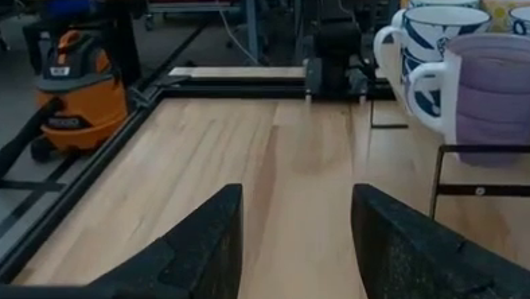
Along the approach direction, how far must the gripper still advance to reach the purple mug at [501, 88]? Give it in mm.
Approx. 232 mm.
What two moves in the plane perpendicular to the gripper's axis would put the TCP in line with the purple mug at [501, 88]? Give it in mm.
Shift 172 mm right and 27 mm down.
